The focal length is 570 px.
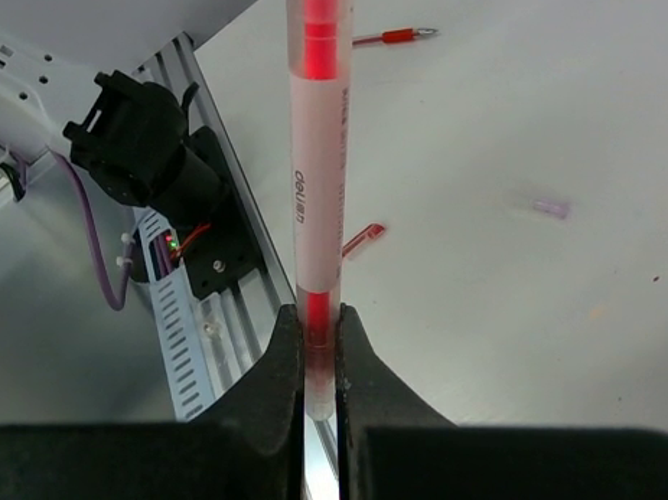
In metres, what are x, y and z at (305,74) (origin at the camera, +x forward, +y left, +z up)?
(0.087, 0.004, 0.027)

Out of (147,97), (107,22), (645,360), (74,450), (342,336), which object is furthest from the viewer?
(107,22)

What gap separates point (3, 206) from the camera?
0.759 metres

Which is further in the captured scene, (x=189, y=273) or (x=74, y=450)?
(x=189, y=273)

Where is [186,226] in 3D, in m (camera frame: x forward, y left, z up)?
(0.517, 0.135, 0.021)

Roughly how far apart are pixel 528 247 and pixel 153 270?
0.350m

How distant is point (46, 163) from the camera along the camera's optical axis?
2.465 ft

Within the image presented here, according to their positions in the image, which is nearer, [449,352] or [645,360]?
[645,360]

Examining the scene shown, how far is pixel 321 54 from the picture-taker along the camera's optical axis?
0.084 m

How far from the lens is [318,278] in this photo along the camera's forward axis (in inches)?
4.56

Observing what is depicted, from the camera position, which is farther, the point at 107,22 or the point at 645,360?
the point at 107,22

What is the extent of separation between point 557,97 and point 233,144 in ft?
1.027

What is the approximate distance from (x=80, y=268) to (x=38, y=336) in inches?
3.22

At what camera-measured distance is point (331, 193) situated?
4.03 inches

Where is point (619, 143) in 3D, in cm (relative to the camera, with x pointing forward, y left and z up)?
(37.0, -18.9, 7.1)

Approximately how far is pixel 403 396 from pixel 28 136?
0.796 metres

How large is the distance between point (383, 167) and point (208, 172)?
0.160 meters

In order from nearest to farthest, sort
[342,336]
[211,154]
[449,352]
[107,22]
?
[342,336] → [449,352] → [211,154] → [107,22]

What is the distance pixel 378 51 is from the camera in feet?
1.733

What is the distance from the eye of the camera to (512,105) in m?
0.425

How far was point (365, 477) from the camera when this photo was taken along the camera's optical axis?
0.140 ft

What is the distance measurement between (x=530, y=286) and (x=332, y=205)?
0.930 ft

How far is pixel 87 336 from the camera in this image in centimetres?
55.2
